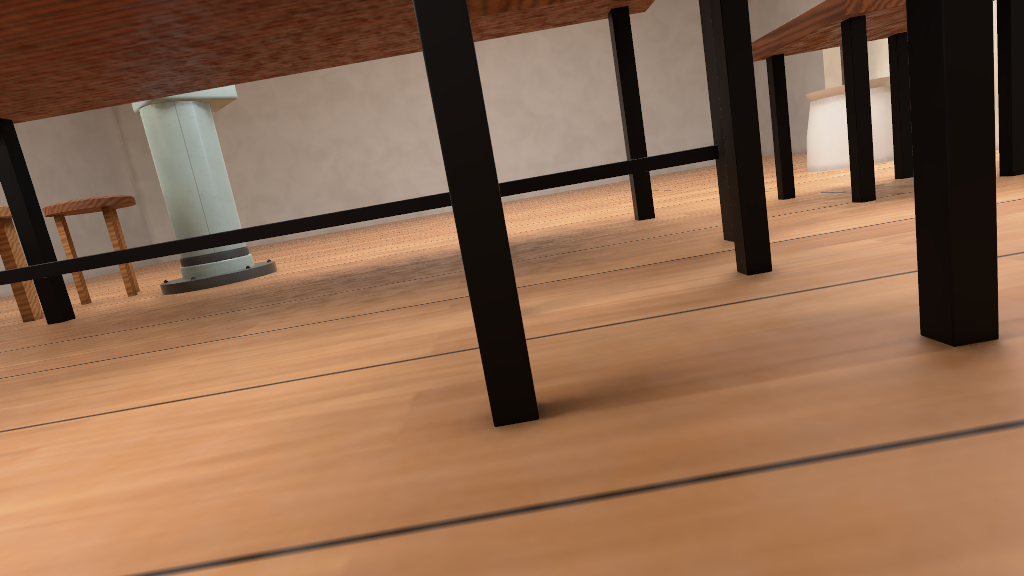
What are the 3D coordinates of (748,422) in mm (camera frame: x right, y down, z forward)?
(175, 99, 413)

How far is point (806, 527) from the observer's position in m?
0.29

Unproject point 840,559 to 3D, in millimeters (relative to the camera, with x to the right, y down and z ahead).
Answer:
(156, 129, 266)

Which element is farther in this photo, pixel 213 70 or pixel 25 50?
pixel 213 70

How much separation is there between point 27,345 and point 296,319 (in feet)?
3.13

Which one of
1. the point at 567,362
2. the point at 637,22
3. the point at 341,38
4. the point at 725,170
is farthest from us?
the point at 637,22

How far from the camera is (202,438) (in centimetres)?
58.0

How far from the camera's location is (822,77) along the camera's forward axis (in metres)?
6.13

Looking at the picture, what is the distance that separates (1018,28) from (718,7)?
1153mm

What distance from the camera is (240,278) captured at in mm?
2400

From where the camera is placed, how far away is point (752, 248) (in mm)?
865

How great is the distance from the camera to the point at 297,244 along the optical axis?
18.323ft

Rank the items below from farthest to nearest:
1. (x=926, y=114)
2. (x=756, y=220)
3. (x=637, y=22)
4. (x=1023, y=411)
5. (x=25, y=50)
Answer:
(x=637, y=22), (x=25, y=50), (x=756, y=220), (x=926, y=114), (x=1023, y=411)

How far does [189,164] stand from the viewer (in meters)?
2.36

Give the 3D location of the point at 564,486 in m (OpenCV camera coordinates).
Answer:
(0.035, 0.132, 0.371)

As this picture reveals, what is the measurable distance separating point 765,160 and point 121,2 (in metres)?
6.04

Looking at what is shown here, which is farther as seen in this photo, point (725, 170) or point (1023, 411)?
point (725, 170)

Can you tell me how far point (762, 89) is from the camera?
747.8 cm

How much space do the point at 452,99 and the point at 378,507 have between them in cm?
30.4

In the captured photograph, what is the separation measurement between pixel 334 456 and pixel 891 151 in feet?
10.27

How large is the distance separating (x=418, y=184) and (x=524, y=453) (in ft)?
24.97

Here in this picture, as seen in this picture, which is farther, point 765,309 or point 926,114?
point 765,309

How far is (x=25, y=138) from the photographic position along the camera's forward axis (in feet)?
19.59
